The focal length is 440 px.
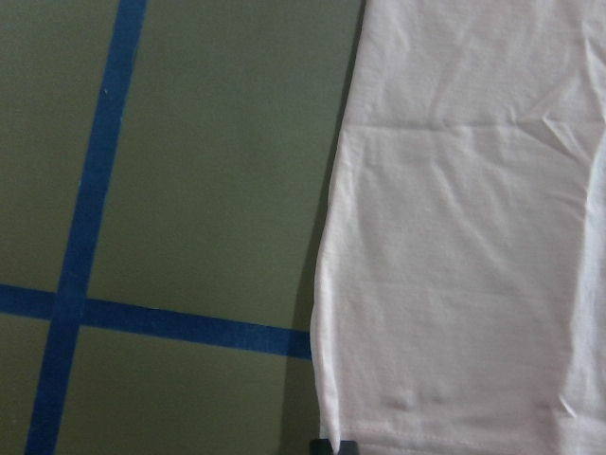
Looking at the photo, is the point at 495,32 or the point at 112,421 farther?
the point at 495,32

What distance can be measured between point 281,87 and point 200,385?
0.119 metres

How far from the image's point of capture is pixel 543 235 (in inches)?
7.18

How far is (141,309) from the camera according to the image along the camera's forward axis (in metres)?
0.165

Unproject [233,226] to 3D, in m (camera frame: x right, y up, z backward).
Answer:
(-0.027, 0.002, -0.171)

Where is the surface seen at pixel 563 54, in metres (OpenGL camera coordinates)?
(0.111, 0.075, -0.187)

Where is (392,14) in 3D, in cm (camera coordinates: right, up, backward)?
(3.7, 8.8, -18.1)

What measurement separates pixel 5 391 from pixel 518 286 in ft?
0.660

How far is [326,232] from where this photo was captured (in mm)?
174

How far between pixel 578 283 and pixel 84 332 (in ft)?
0.643

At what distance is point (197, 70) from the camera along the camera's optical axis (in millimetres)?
172

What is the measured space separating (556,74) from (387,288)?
0.384ft

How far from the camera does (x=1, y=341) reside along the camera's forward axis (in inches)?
6.32

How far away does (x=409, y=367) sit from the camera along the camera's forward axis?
0.571 feet

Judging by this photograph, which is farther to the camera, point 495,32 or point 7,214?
point 495,32

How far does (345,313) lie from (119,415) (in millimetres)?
92

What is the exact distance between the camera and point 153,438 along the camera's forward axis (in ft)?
0.534

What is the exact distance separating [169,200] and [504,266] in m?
0.137

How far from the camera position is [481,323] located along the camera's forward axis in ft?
0.585

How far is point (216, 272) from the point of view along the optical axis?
0.169 m
